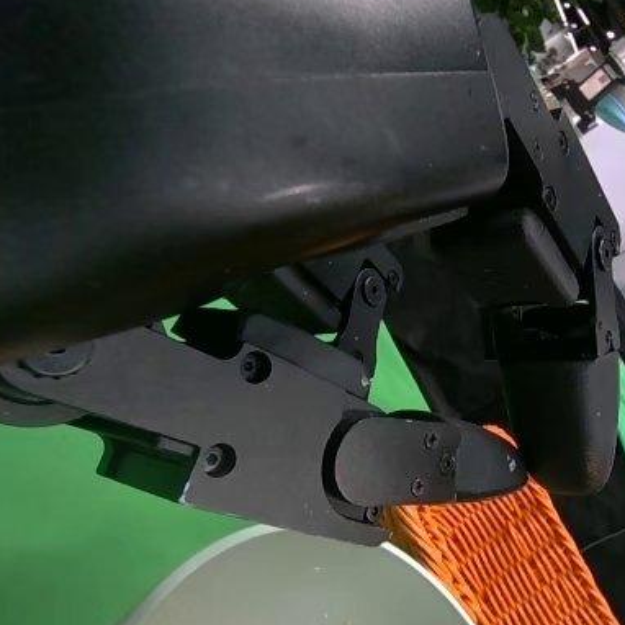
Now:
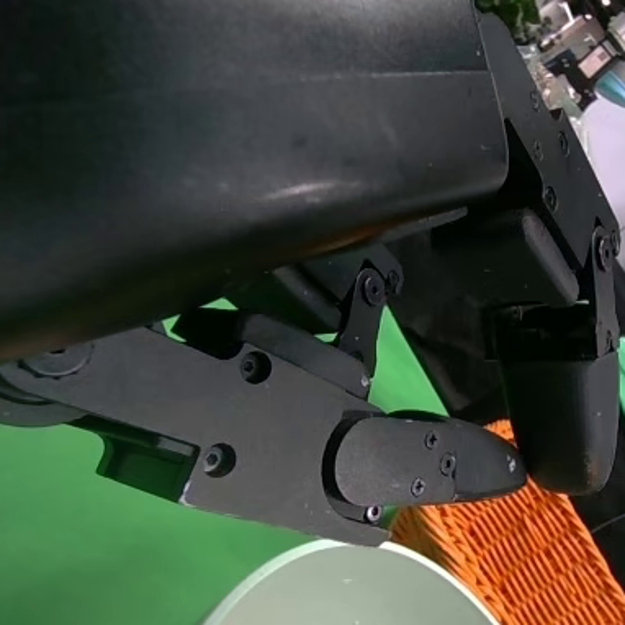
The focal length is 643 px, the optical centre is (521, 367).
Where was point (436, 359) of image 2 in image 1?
[429, 372]
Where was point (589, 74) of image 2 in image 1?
[590, 96]
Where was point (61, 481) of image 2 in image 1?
[27, 460]
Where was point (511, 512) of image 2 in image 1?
[495, 520]
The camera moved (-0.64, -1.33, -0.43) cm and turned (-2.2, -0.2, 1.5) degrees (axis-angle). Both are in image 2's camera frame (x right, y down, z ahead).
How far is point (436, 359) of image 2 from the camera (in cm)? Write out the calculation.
Same point in image 1: (429, 372)
Lens distortion: small
Without the rotation = (429, 372) rotated by (2.2, 0.2, -1.5) degrees = (431, 350)
Disparity in y = 350 - 359 = -9 px, too small to triangulate
Depth by eye ≈ 103.8 cm
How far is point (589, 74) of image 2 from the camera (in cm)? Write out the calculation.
Same point in image 1: (590, 96)
Lens distortion: small
Without the rotation = (590, 96) rotated by (2.2, 0.2, -1.5) degrees = (586, 65)
Disparity in y = 65 - 74 = -9 px, too small to triangulate
Depth by eye ≈ 113.2 cm
